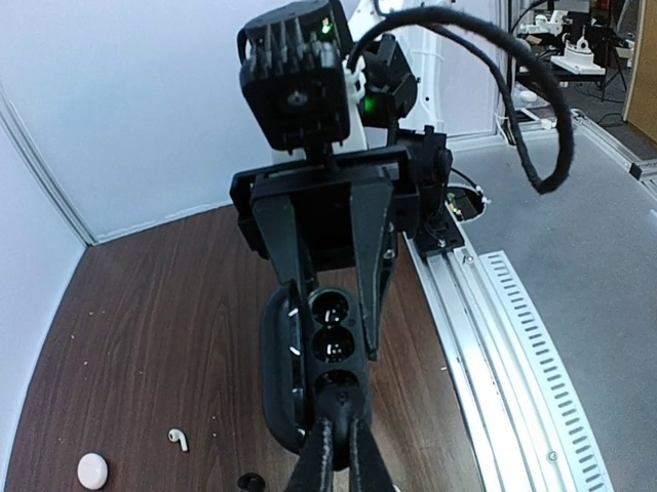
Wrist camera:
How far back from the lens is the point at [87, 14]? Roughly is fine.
40cm
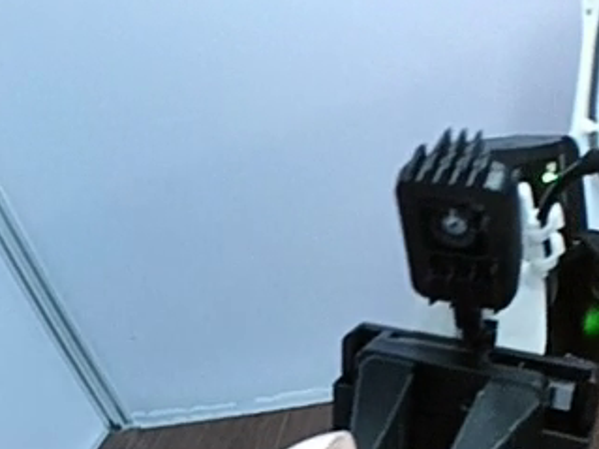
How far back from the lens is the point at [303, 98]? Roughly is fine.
67cm
